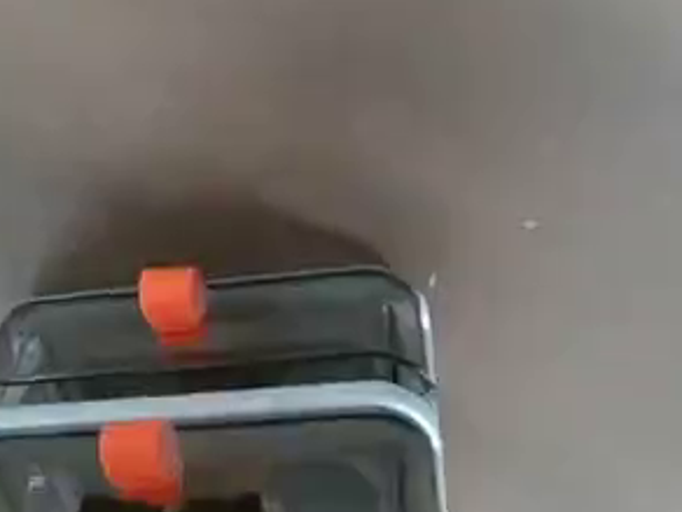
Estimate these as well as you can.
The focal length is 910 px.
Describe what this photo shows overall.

The photo looks at a plain brownish-grey surface, with a see-through object that has silvery and dark edges at the lower left. Two bright orange pieces stand out on that object. The image is somewhat blurry, and a dark shadow falls on the surface just behind the object.

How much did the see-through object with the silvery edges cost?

The photo doesn't show its price, so I can't tell.

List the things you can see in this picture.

A see-through object with metallic-looking edges, two orange pieces, a plain surface

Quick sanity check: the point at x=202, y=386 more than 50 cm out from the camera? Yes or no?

No

